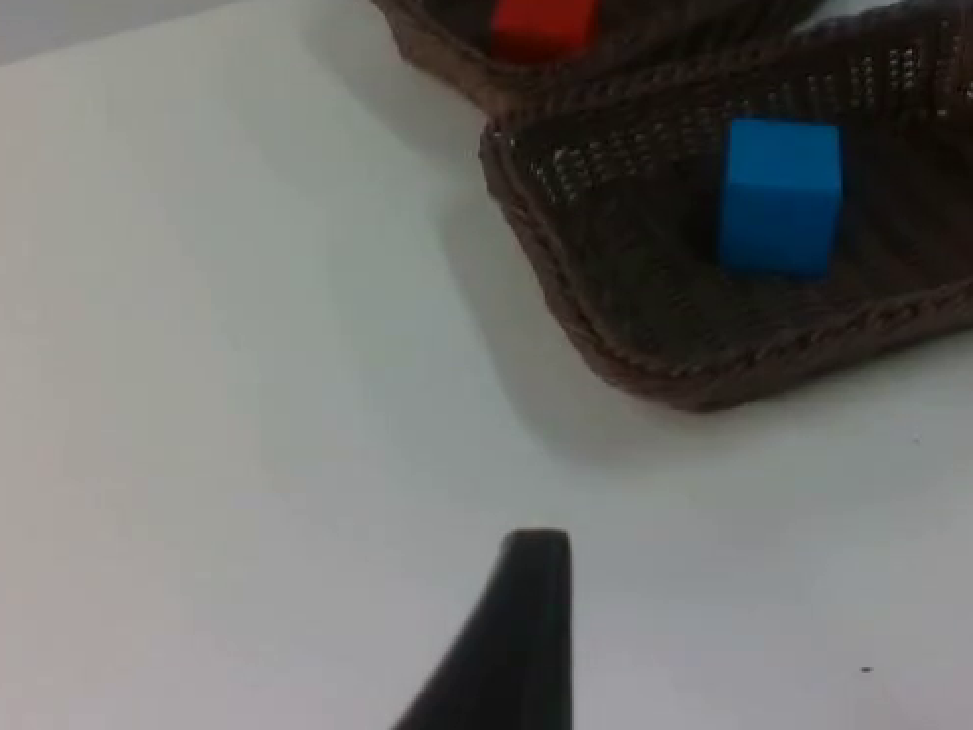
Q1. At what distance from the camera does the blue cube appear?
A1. 52.7 cm

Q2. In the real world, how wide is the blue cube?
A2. 5.2 cm

